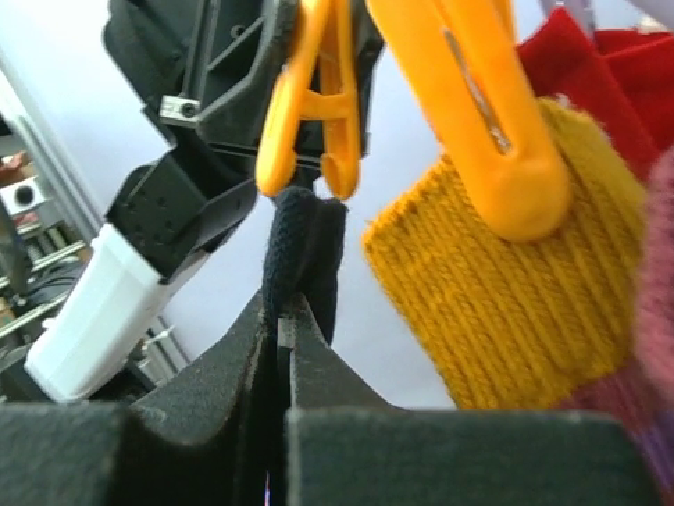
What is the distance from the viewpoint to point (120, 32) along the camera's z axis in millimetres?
306

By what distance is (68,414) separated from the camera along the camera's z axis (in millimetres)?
33

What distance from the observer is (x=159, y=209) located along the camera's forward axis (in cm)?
33.1

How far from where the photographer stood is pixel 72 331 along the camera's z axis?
0.419 m

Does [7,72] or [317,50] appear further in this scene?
[7,72]

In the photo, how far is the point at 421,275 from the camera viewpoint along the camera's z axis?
12.1 centimetres

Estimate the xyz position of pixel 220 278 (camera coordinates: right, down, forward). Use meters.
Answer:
(-0.148, 0.032, 0.745)

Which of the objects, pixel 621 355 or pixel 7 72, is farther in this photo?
pixel 7 72

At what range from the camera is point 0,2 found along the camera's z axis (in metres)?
0.703

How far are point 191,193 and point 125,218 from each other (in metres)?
0.055

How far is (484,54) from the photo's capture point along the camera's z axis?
0.351ft

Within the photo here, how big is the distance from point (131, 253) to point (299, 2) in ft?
0.800

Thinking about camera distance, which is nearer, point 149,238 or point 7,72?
point 149,238

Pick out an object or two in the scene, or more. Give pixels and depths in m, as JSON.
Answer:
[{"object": "yellow sock", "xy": [481, 287], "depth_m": 0.116}, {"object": "dark sock", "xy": [307, 246], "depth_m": 0.132}]

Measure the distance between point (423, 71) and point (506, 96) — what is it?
1.6 centimetres

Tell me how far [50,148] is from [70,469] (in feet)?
2.637

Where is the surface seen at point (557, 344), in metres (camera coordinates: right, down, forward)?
(0.040, 0.016, 0.110)

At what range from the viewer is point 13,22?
708 millimetres
